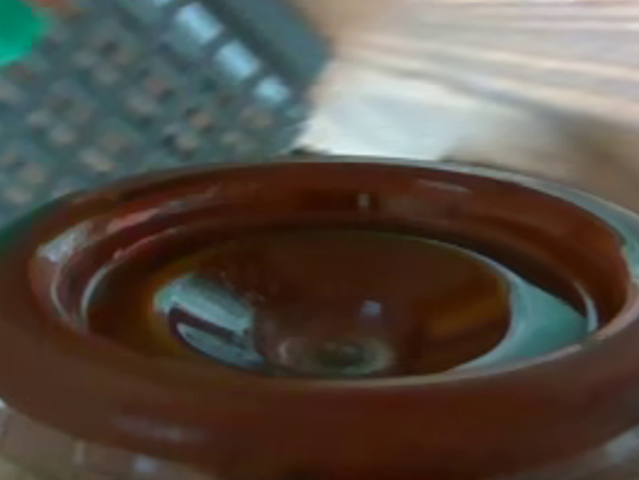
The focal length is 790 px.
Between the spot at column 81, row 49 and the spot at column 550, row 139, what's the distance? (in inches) approximately 11.1 inches
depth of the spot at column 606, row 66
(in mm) approximately 330 millimeters
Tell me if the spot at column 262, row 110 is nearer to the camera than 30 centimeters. no
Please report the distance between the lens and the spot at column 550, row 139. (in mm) approximately 438 millimeters
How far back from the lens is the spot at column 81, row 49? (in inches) approximately 18.9 inches
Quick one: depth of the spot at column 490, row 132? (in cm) approximately 49.7 centimeters
